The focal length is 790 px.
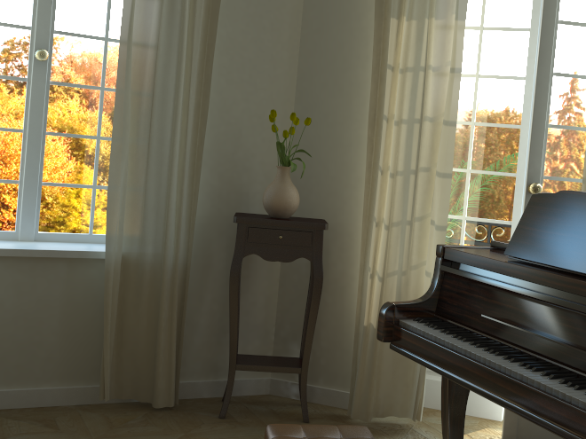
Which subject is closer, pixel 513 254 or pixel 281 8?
pixel 513 254

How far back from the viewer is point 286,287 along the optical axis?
488cm

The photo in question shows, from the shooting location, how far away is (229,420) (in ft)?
14.5

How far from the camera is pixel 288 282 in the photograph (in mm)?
4876

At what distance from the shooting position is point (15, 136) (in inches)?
179

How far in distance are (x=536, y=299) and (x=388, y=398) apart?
198 centimetres

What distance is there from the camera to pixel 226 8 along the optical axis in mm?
4594

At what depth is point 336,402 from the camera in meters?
4.76

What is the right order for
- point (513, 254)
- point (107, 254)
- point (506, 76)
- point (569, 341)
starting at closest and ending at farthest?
point (569, 341) < point (513, 254) < point (107, 254) < point (506, 76)

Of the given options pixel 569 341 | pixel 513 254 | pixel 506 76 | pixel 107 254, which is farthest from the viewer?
pixel 506 76

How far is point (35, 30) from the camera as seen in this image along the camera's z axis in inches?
178

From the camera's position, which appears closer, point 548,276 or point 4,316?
point 548,276

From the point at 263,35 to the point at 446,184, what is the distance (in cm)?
143

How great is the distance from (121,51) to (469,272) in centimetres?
224

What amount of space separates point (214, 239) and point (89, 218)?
744 millimetres

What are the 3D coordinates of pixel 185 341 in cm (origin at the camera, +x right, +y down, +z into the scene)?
(-63, 71, 472)

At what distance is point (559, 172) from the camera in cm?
430

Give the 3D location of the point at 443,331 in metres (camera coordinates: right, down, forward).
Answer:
(0.58, 0.43, 3.01)

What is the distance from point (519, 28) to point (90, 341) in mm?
3062

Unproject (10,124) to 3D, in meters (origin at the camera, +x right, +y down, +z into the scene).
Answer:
(-1.58, -0.54, 4.54)

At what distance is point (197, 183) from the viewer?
176 inches

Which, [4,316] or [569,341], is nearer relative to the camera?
[569,341]

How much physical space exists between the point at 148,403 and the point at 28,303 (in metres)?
0.87
